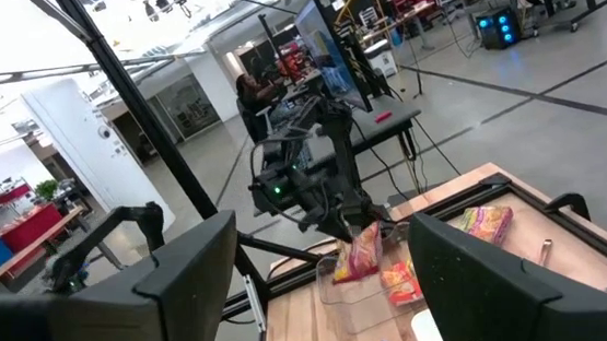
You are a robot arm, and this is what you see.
depth excess of the spot at 582,72 over the spot at 389,225 (meters) = 2.2
more distant of the spot at 209,109 / the spot at 103,155 = spot at 209,109
lens-to-spot at 500,161 distance (meters) = 2.6
the spot at 575,87 camera depth (meters) = 3.0
camera depth of the spot at 494,49 (meters) = 4.8
the spot at 389,225 distance from the spot at 103,155 (meters) = 3.7
real distance the spot at 575,87 to the spot at 209,109 (meters) = 4.5
measured distance the spot at 500,161 to the spot at 582,72 (meters) = 1.4
